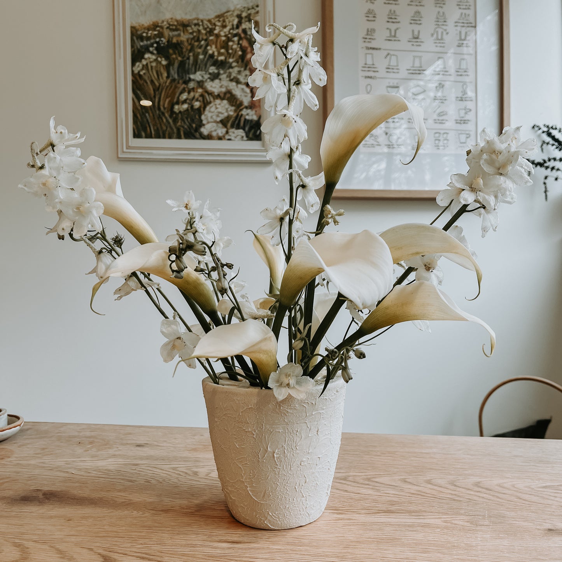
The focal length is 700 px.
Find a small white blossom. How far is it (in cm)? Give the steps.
Position in the image: (179, 341)
Endpoints: (167, 318), (191, 368)
Size in pixels = sqrt((191 - 167)^2 + (368 - 318)^2) = 55 px
Real size: about 6.5 cm
Depth = focal length * real size / size in pixels = 700 * 6.5 / 55 = 82.7 cm
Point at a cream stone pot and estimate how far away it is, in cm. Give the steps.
Position in the image: (275, 450)
Endpoints: (261, 389), (293, 527)
Size in pixels = sqrt((293 - 261)^2 + (527 - 389)^2) = 142 px
Real size: about 16.5 cm
Depth = focal length * real size / size in pixels = 700 * 16.5 / 142 = 81.3 cm
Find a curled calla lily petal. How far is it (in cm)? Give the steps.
Position in the image: (419, 309)
Endpoints: (376, 308), (492, 330)
Size in pixels = sqrt((492 - 376)^2 + (330 - 308)^2) = 118 px
Real size: about 12.9 cm
Depth = focal length * real size / size in pixels = 700 * 12.9 / 118 = 76.5 cm
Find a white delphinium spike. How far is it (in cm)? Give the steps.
Position in the image: (491, 175)
Endpoints: (453, 213), (520, 127)
Size in pixels = sqrt((520 - 453)^2 + (213 - 127)^2) = 109 px
Real size: about 11.7 cm
Depth = focal length * real size / size in pixels = 700 * 11.7 / 109 = 75.1 cm
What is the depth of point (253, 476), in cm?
81.3
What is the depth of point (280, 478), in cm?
81.2
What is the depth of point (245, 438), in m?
0.807
